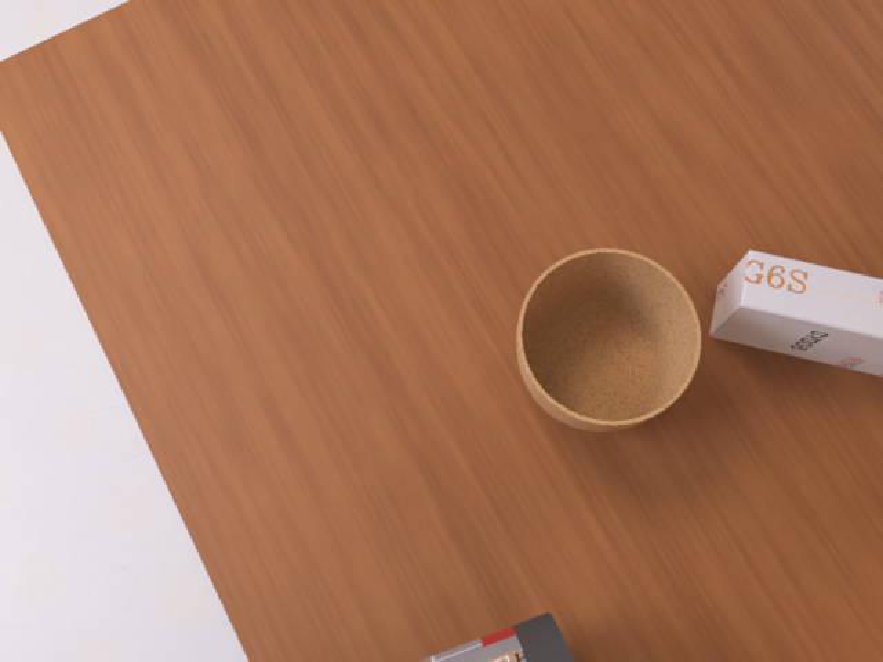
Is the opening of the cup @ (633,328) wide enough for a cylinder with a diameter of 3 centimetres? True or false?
true
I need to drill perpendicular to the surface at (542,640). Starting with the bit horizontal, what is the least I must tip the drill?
approx. 37°
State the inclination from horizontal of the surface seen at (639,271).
approx. 87°
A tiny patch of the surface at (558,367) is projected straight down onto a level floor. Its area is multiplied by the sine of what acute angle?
approx. 90°
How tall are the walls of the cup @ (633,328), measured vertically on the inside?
approx. 5 centimetres
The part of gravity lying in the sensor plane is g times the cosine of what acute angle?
approx. 75°
